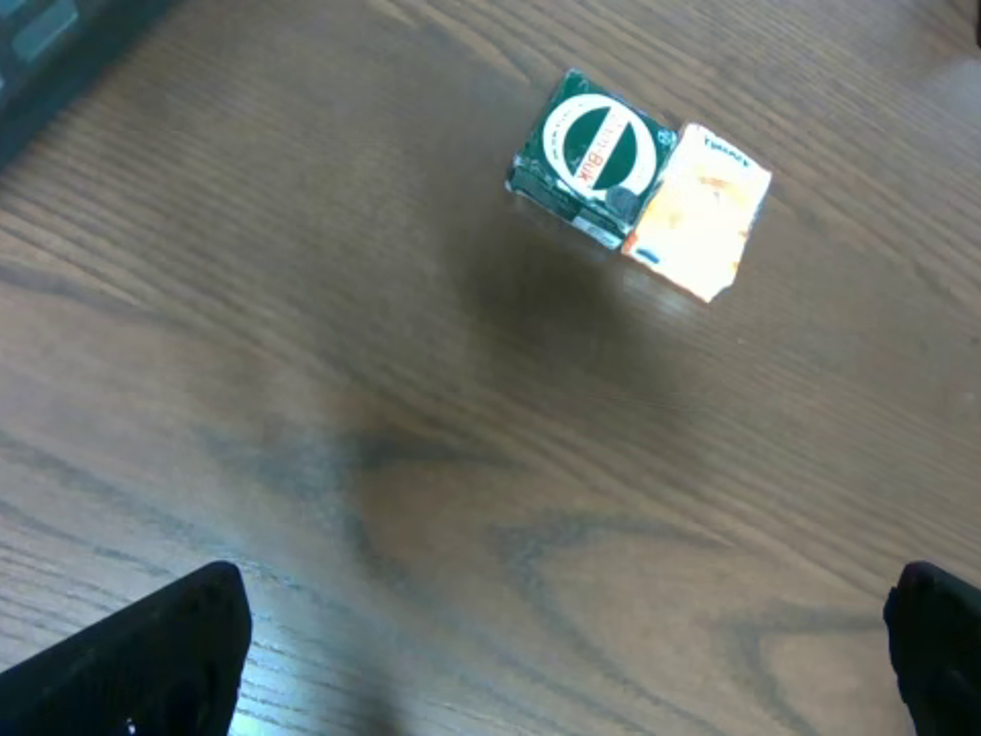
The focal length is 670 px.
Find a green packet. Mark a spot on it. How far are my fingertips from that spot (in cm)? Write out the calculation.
Where the fingertips would meet: pixel (555, 604), depth ≈ 9.5 cm
Green packet: pixel (591, 156), depth ≈ 30.6 cm
Forward = object depth − fingertip depth = 30.6 − 9.5 = 21.1 cm
Right of the fingertips ≈ 1.4 cm
Down from the fingertips ≈ -13.2 cm
Distance = √(forward² + right² + down²) = √(21.1² + 1.4² + (-13.2)²) = 24.9 cm
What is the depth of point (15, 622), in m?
0.22
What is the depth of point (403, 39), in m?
0.32
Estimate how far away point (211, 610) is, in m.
0.09
